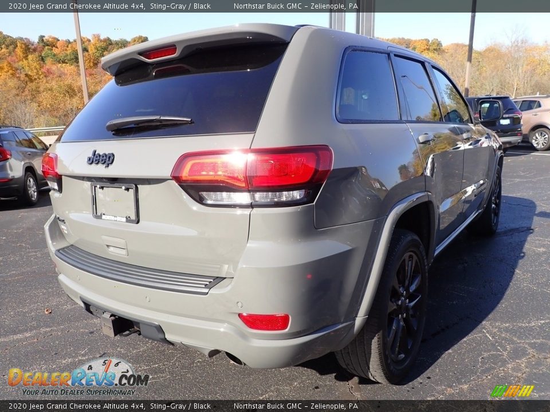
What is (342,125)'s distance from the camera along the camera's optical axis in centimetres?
188

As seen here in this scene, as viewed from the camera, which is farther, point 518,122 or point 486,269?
point 518,122

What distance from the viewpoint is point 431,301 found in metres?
3.31

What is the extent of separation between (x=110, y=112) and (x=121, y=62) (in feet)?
1.11

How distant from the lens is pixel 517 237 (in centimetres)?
490

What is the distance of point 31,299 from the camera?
3.55 metres

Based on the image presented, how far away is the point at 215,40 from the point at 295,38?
378 mm

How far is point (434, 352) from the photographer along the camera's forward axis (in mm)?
2615

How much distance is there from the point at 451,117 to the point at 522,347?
1844 millimetres

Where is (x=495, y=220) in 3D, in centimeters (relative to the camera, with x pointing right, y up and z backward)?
(269, -18, -500)

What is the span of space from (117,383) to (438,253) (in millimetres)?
2403

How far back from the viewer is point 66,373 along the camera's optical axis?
2.50 meters

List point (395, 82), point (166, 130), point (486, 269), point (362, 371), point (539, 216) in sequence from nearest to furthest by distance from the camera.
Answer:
point (166, 130) < point (362, 371) < point (395, 82) < point (486, 269) < point (539, 216)

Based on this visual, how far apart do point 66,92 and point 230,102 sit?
129 ft

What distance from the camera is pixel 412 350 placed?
246 centimetres

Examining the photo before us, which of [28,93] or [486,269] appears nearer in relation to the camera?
[486,269]

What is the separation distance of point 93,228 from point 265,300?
41.3 inches

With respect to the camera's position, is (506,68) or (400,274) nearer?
(400,274)

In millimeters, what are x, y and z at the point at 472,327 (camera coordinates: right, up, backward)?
(1397, -857, -2910)

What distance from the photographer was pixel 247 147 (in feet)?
5.35

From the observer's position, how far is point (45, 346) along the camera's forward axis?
2.80 m

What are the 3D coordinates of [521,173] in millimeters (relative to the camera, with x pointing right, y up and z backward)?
(5744, 767, -9578)

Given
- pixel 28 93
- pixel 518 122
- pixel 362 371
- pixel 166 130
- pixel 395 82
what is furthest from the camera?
pixel 28 93
